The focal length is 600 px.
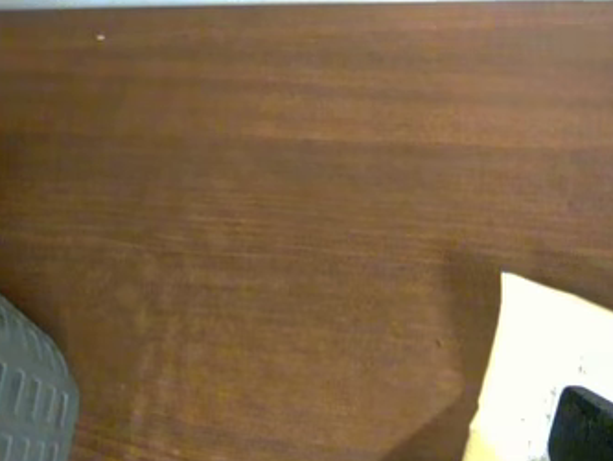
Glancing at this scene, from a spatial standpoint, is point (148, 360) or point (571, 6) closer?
point (148, 360)

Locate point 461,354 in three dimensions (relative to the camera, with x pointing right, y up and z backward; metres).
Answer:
(0.104, -0.084, -0.417)

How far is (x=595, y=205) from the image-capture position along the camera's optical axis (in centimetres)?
45.0

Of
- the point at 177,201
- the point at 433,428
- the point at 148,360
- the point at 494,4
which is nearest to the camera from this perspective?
the point at 433,428

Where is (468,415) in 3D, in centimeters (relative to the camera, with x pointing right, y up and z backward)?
(10.5, -12.1, -40.2)

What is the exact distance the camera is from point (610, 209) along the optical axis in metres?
0.448

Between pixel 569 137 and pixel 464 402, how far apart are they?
0.729ft

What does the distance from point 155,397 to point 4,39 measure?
1.365ft

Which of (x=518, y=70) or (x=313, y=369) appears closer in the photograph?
(x=313, y=369)

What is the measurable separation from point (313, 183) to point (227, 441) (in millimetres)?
206

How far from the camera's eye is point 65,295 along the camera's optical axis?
46.8 centimetres

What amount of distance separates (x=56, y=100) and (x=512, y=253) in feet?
1.402

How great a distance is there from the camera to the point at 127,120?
0.533 m

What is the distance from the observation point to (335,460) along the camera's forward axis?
0.398 meters

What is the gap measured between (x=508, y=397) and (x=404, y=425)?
0.226ft

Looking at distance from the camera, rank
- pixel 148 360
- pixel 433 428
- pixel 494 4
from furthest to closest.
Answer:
pixel 494 4 → pixel 148 360 → pixel 433 428

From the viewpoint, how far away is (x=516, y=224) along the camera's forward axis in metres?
0.452

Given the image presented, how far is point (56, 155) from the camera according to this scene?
20.74 inches

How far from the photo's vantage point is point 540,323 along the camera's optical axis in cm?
37.5

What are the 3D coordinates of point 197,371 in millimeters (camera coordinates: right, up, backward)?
(-79, -102, -432)

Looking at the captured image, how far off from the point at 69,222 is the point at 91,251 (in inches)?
1.48

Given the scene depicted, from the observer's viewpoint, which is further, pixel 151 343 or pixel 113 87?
pixel 113 87

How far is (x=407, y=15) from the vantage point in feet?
1.781
